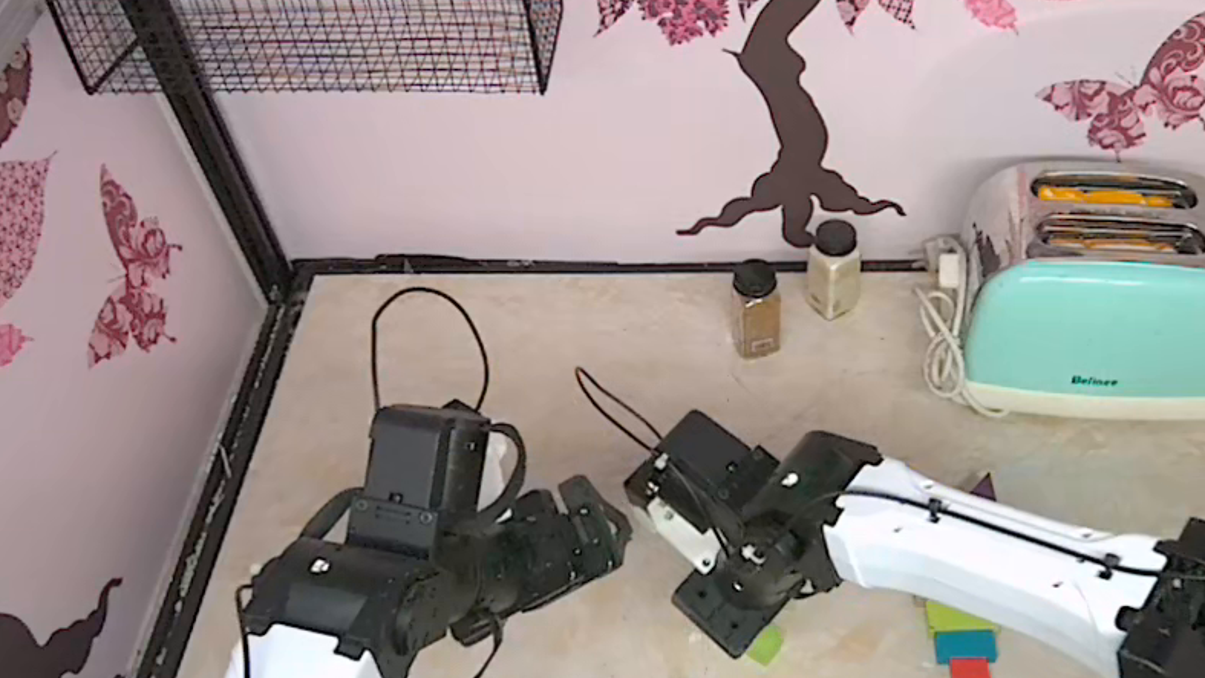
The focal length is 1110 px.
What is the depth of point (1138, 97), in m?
1.132
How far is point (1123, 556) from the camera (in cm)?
54.5
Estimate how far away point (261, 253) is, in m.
1.212
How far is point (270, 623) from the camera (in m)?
0.524
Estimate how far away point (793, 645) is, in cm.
95.3
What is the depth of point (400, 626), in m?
0.545
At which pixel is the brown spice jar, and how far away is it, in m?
(760, 326), 1.127 m
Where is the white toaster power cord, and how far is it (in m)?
(945, 320), 1.078 m
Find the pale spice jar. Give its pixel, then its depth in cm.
(835, 260), 113.4 cm
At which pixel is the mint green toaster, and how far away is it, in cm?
(1120, 288), 100.2 cm
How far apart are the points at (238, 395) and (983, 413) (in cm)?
78.7
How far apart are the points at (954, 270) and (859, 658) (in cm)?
38.4
